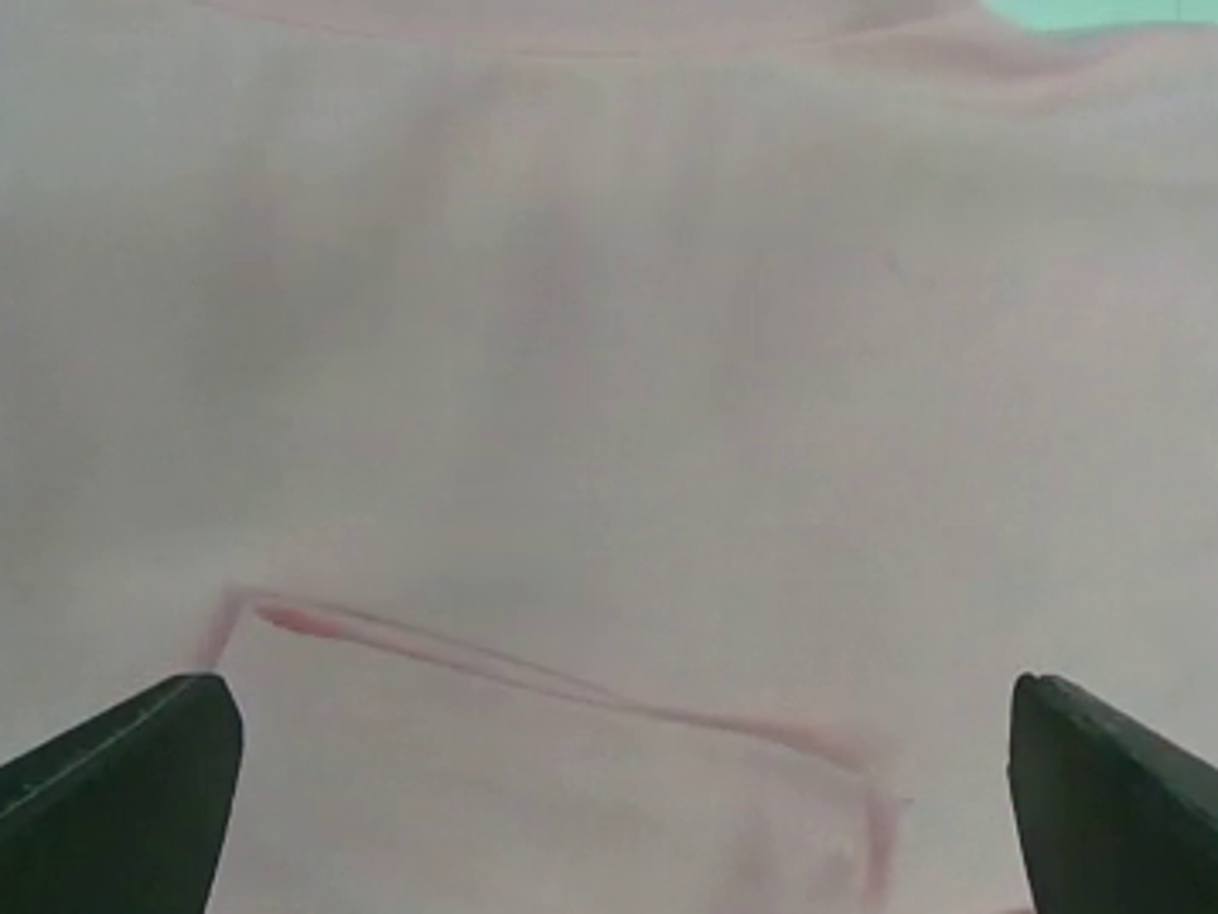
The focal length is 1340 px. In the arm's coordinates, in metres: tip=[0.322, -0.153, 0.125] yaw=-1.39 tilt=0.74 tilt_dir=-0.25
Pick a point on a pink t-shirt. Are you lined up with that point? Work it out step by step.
Pink t-shirt: pixel (482, 267)
Spot straight below the gripper: (426, 506)
Gap right in the picture ≈ 0.011 m
Gap up in the picture ≈ 0.045 m
Picture right, in the arm's axes = (cos(yaw), sin(yaw)) = (cos(-1.39), sin(-1.39)) = (0.180, -0.984)
Picture up, in the arm's axes = (-sin(yaw), cos(yaw)) = (0.984, 0.180)
Move = gap right * picture right + gap up * picture up = 0.011 * (0.180, -0.984) + 0.045 * (0.984, 0.180) = (0.046, -0.003) m
Target = tip + move = (0.322, -0.153) + (0.046, -0.003) = (0.368, -0.156) m
Distance to move = sqrt(0.046^2 + (-0.003)^2) = 0.046 m
Lined up (within 0.02 m)? 0.046 >= 0.02, so no
